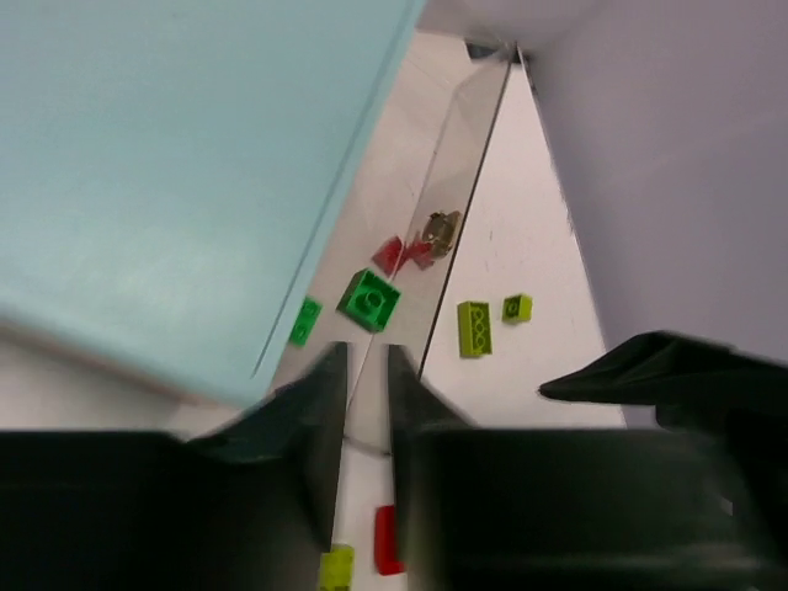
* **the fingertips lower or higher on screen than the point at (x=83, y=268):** lower
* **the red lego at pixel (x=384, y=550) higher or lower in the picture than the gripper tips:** lower
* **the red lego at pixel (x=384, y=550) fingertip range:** 15.7 in
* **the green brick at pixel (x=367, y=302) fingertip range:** 6.8 in
